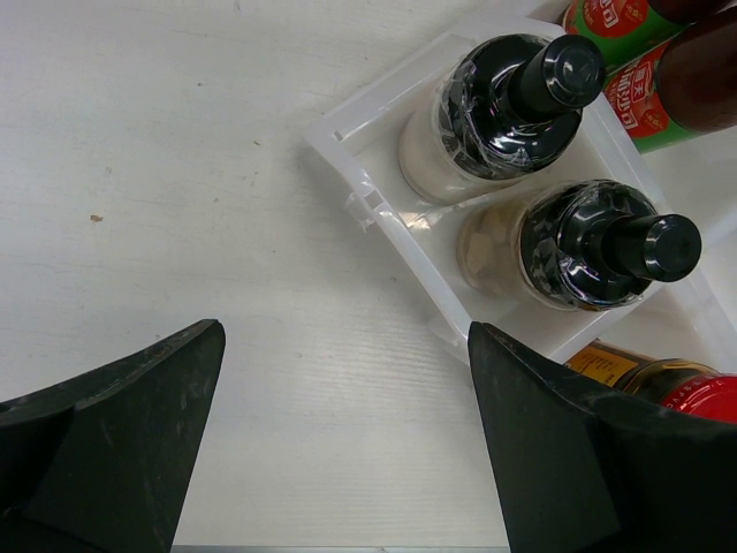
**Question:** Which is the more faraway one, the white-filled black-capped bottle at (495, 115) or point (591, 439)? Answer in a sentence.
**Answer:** In terms of distance to the camera, between the white-filled black-capped bottle at (495, 115) and point (591, 439) the larger belongs to the white-filled black-capped bottle at (495, 115).

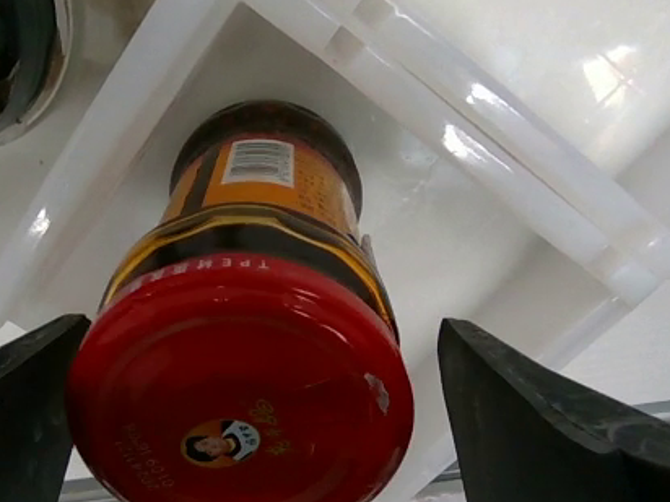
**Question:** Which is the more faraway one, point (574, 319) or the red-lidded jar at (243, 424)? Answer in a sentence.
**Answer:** In terms of distance to the camera, between point (574, 319) and the red-lidded jar at (243, 424) the larger belongs to point (574, 319).

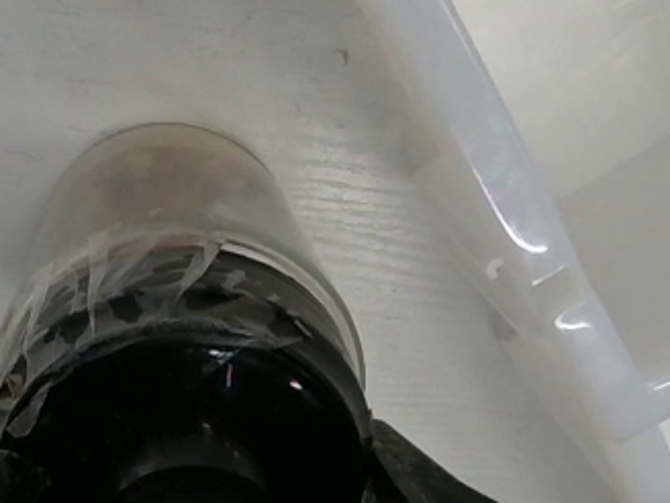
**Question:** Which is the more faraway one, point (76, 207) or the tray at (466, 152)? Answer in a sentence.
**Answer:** In terms of distance to the camera, between point (76, 207) and the tray at (466, 152) the larger belongs to point (76, 207).

